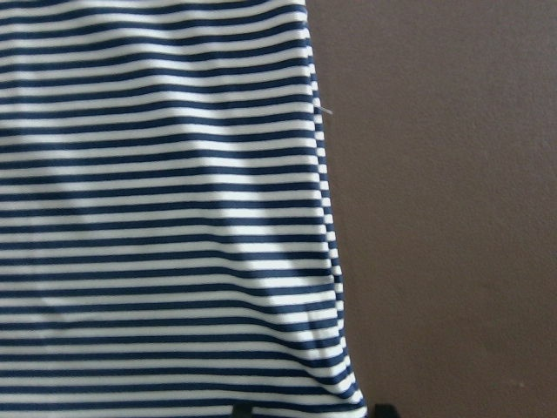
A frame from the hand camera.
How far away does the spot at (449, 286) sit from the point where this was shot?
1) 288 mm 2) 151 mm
2

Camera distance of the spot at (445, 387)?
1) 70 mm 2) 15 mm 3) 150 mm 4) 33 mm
3

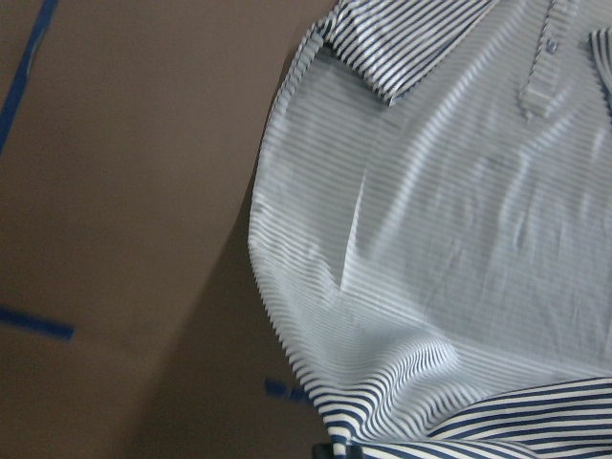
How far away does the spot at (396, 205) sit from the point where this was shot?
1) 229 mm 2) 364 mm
2

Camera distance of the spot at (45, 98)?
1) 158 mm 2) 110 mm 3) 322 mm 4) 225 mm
3

